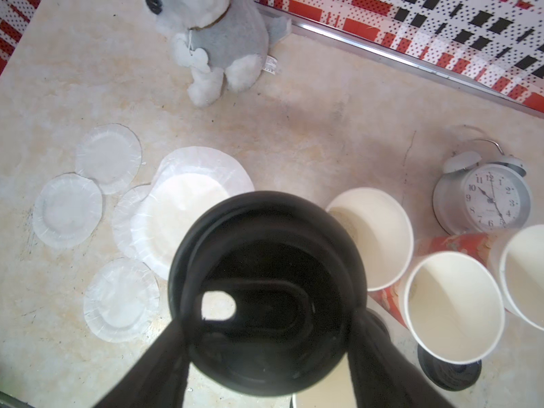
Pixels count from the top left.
Which is the more distant of the spot at [470, 382] and the spot at [236, 256]?

The spot at [470, 382].

Which is the more distant of the tabletop at [256, 133] and the spot at [298, 381]?

The tabletop at [256, 133].

Find the distance between the tabletop at [256, 133] and the spot at [298, 381].

0.363 m.

